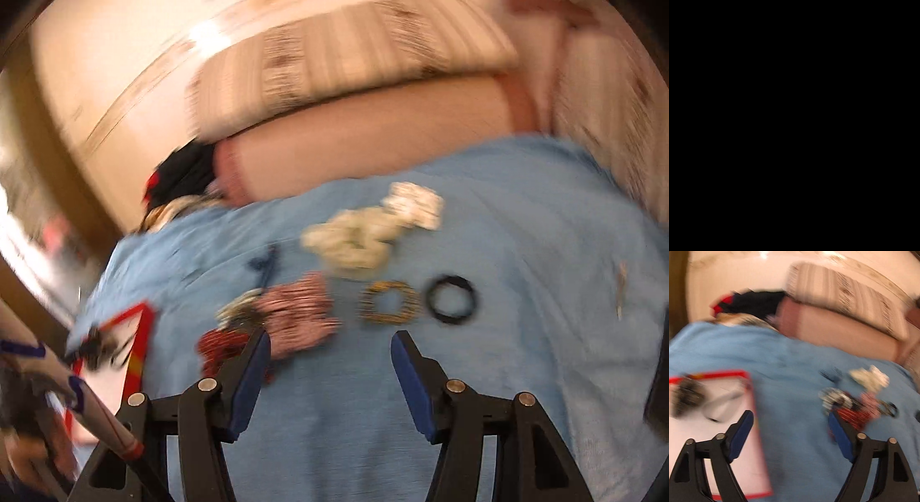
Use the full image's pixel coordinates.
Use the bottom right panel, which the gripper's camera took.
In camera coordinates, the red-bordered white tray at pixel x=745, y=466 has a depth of 142 mm.
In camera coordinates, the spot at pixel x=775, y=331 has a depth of 518 mm.
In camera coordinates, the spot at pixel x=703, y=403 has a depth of 198 mm.
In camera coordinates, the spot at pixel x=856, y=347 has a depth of 542 mm.
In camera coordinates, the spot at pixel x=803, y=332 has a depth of 522 mm.
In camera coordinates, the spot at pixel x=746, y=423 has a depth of 87 mm.
